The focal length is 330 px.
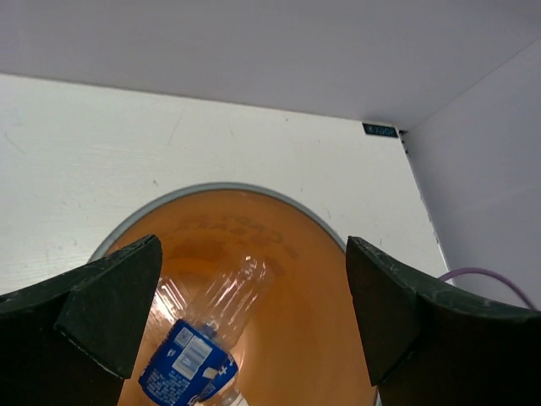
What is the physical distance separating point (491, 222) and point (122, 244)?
0.73 m

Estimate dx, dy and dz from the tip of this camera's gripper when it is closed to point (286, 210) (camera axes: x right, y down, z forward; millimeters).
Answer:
(25, -13, 147)

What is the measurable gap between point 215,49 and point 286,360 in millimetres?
447

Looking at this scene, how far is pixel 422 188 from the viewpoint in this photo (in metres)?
0.83

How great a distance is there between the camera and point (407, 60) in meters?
0.61

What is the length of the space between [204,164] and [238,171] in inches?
2.38

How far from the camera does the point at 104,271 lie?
0.10m

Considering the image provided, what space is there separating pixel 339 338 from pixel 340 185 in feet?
1.34

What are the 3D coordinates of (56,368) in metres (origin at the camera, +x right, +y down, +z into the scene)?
(-0.048, 0.037, 0.076)

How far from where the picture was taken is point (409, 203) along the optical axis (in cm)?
74.1

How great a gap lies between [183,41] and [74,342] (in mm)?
489

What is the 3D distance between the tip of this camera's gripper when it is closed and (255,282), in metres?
0.27

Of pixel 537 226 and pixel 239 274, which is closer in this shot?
pixel 239 274

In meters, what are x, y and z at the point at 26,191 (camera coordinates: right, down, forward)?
(-0.311, -0.019, 0.430)

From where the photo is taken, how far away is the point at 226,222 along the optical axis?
33.5 centimetres

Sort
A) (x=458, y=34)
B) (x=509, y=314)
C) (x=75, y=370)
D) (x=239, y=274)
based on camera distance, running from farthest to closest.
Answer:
(x=458, y=34)
(x=239, y=274)
(x=75, y=370)
(x=509, y=314)

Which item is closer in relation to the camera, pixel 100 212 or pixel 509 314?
pixel 509 314

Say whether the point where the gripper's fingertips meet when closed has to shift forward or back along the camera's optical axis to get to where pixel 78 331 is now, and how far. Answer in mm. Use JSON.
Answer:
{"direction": "back", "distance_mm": 65}

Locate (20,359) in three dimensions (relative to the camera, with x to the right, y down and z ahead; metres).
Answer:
(-0.048, 0.030, 0.065)

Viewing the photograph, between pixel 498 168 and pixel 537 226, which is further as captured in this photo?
pixel 498 168

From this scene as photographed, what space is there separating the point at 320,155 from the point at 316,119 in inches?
3.48

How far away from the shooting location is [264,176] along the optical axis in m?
0.60

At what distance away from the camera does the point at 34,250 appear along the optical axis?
41.0 centimetres

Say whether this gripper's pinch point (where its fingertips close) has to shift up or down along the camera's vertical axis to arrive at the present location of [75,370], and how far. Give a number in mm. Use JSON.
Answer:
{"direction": "down", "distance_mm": 25}

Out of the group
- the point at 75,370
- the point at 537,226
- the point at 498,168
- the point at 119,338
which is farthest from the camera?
the point at 498,168

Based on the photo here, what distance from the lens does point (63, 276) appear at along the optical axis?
96 millimetres

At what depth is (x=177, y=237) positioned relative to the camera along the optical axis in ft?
1.15
